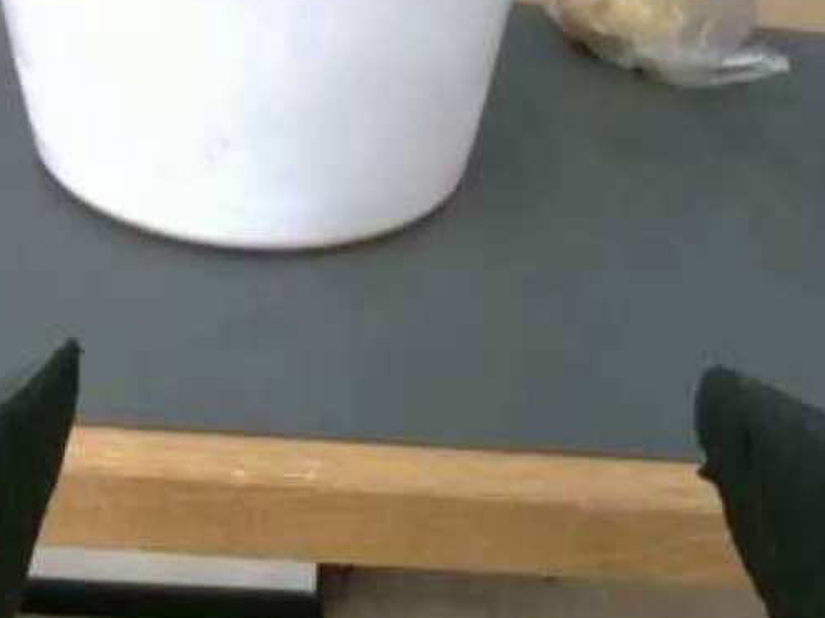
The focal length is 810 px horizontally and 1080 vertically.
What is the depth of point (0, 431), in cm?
10.1
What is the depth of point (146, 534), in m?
0.226
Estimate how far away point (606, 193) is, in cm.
34.7
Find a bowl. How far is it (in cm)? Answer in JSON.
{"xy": [258, 27], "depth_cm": 24.1}
